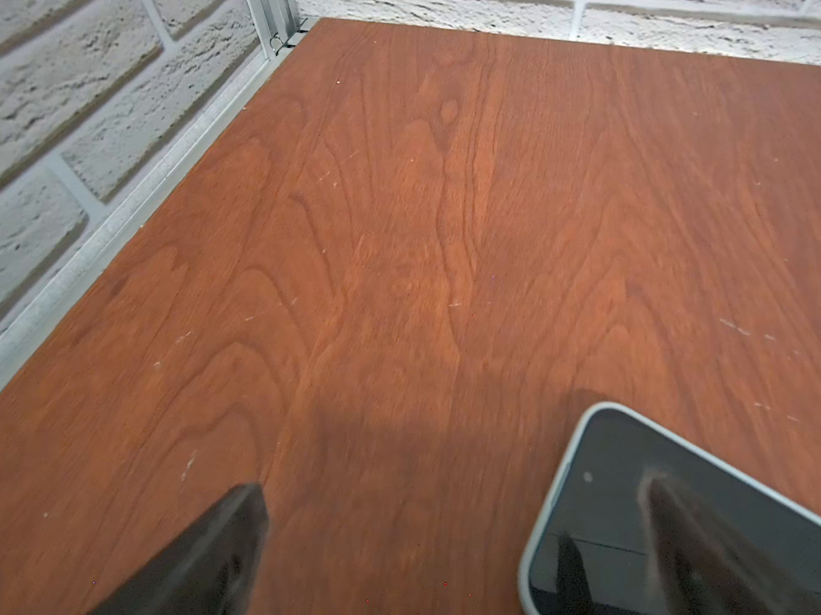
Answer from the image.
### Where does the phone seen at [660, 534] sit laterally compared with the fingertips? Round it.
right: 0.04 m

